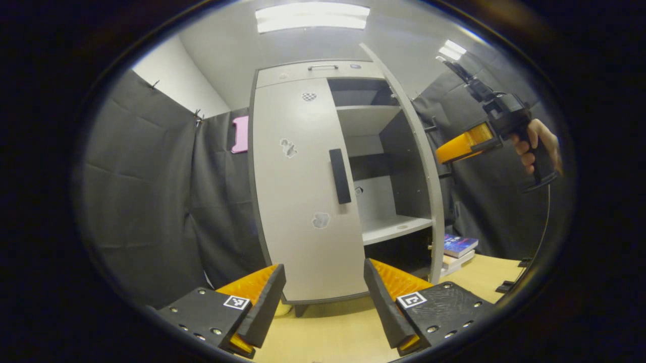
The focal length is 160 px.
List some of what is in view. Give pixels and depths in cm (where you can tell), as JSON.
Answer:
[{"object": "black vertical handle", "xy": [339, 175], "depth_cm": 41.7}, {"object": "table", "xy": [328, 338]}]

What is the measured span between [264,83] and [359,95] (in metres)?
0.421

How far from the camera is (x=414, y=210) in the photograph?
0.556m

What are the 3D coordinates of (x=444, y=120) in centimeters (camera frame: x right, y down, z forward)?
(108.0, -62.8, 100.1)

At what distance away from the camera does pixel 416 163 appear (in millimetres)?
500

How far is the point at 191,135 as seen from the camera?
870 mm

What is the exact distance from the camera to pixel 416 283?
0.278ft

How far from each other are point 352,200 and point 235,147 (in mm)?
895

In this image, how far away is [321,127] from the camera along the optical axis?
1.513ft

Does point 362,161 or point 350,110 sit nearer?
point 350,110

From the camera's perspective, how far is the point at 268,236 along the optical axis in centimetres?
42.6

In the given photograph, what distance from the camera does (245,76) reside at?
72.07 inches

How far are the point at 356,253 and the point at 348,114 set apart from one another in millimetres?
528

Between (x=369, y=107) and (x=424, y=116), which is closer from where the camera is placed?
(x=369, y=107)

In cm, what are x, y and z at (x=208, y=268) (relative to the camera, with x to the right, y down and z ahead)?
(-79.6, 67.9, 78.4)

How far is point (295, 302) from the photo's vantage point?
0.398 meters

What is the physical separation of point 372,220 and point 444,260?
1.322ft

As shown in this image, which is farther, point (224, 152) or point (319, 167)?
point (224, 152)
